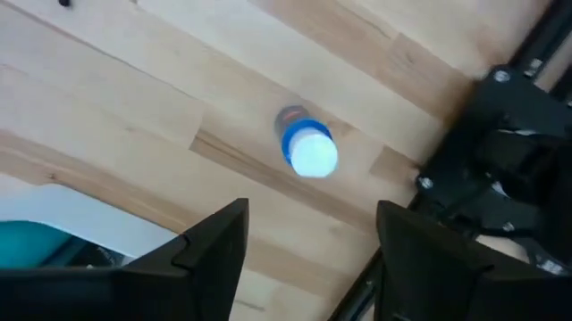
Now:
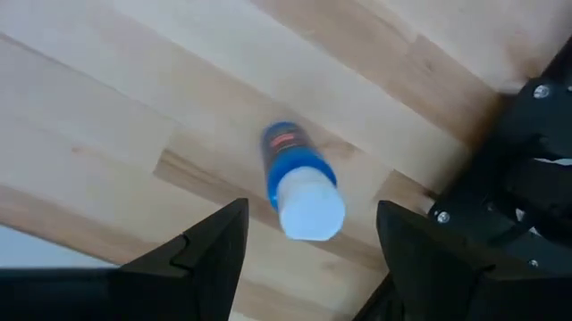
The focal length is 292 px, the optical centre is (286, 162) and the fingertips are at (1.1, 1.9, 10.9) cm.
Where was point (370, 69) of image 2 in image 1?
[361, 61]
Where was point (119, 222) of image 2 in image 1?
[165, 190]
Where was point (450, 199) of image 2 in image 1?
[431, 167]
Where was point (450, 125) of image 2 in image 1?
[430, 106]
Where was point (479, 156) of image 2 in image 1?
[455, 131]
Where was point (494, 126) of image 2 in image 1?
[465, 105]
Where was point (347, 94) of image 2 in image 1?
[344, 82]
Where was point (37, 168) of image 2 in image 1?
[100, 145]
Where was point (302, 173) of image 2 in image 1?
[306, 131]
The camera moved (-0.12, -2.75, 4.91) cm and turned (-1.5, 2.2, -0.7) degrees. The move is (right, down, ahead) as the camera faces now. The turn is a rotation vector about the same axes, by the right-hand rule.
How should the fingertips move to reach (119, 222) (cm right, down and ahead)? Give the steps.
Match in image 1: (165, 190)
Lens distortion: small
Without the rotation = (165, 190) rotated by (1.5, -2.2, 0.7) degrees = (152, 181)
Parallax in y = 181 - 222 = -41 px
Pixels from centre = 181 - 162 = 19 px
Depth = (focal length · move down - pixels from centre · move ahead) / parallax = (292 · (-2.75) - 19 · 4.91) / (-41) = (-803 - 93.29) / (-41) = -896.29 / (-41) = 21.9 cm
Right of the camera ≈ -12.7 cm
Down from the camera ≈ 4.6 cm
Offset = (right, down, depth) - fingertips = (-12.7, 4.6, 21.9) - (1.1, 1.9, 10.9) = (-13.8, 2.7, 11.0) cm
Would the fingertips close on that exact spot? no
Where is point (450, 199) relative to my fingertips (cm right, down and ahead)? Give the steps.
Match in image 1: (431, 167)
Lens distortion: small
Without the rotation = (431, 167) rotated by (1.5, -2.2, 0.7) degrees = (417, 161)
Parallax in y = 161 - 199 = -38 px
Pixels from centre = 161 - 162 = -1 px
Depth = (focal length · move down - pixels from centre · move ahead) / parallax = (292 · (-2.75) - (-1) · 4.91) / (-38) = (-803 - (-4.91)) / (-38) = -798.09 / (-38) = 21.0 cm
Right of the camera = (x - centre x) · depth / focal length = (450 - 286) · 21.0 / 292 = 11.8 cm
Down from the camera = (y - centre y) · depth / focal length = (199 - 162) · 21.0 / 292 = 2.7 cm
Offset = (right, down, depth) - fingertips = (11.8, 2.7, 21.0) - (1.1, 1.9, 10.9) = (10.7, 0.8, 10.1) cm
Would the fingertips close on that exact spot? no
